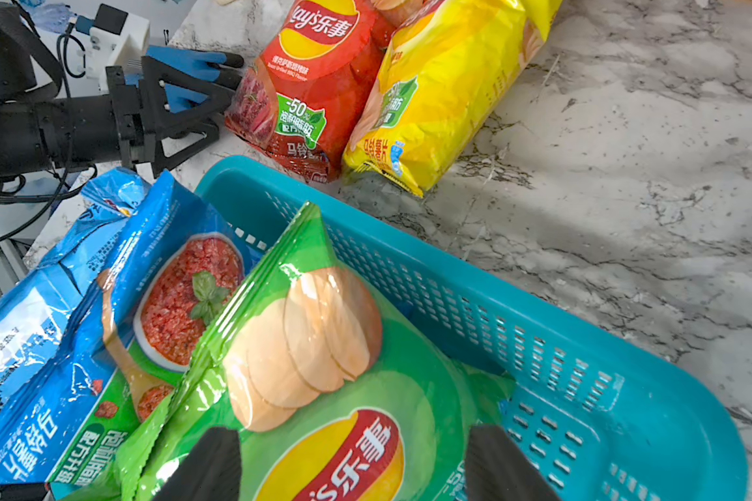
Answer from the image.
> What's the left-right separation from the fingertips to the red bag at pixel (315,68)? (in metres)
I'd say 0.026 m left.
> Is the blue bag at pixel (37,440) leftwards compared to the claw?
yes
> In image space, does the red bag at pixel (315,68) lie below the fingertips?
No.
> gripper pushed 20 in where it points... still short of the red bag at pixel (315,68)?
no
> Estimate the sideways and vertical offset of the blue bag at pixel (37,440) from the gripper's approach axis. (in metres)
Move 0.141 m left and 0.091 m down.
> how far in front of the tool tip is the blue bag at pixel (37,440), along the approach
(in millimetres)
Something like 71 mm.
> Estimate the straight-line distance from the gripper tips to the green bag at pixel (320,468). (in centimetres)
Around 8.8 cm, I'd say.
